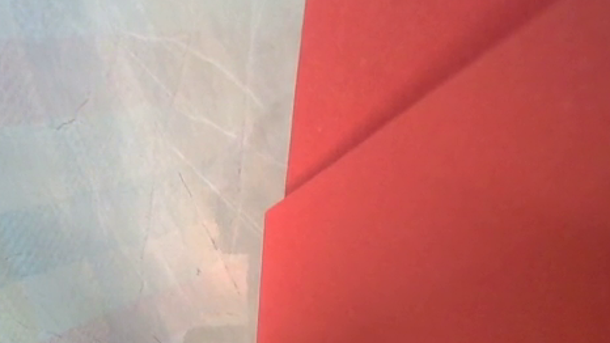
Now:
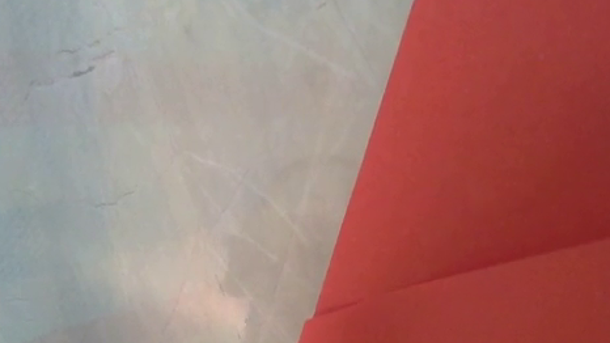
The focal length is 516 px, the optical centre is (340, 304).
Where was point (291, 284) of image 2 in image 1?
[254, 162]
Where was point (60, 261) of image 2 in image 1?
[39, 200]
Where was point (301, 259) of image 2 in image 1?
[260, 128]
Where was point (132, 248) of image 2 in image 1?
[98, 165]
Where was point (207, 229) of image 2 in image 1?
[162, 120]
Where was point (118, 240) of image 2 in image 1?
[84, 160]
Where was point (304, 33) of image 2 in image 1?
out of view
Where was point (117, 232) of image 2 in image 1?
[81, 151]
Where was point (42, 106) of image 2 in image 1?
out of view
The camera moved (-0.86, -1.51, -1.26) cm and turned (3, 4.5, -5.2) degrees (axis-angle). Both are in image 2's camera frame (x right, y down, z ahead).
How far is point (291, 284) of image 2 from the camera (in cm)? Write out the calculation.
Match in image 1: (254, 162)
Lens distortion: small
With the camera's turn undone = (254, 162) rotated by (-3, -4.5, 5.2) degrees = (225, 180)
Shift in y = 180 − 284 = -104 px
Pixels from centre = 180 − 304 = -124 px
Depth = (focal length × move down − pixels from centre × move ahead) ÷ shift = (516 × (-1.51) − (-124) × (-1.26)) ÷ (-104) = (-779.16 − 156.24) ÷ (-104) = -935.4 ÷ (-104) = 9.0 cm
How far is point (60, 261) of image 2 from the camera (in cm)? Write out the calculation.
Match in image 1: (39, 200)
Lens distortion: small
With the camera's turn undone = (39, 200) rotated by (-3, -4.5, 5.2) degrees = (-4, 194)
Shift in y = 194 − 261 = -67 px
Pixels from centre = 194 − 304 = -110 px
Depth = (focal length × move down − pixels from centre × move ahead) ÷ shift = (516 × (-1.51) − (-110) × (-1.26)) ÷ (-67) = (-779.16 − 138.6) ÷ (-67) = -917.76 ÷ (-67) = 13.7 cm
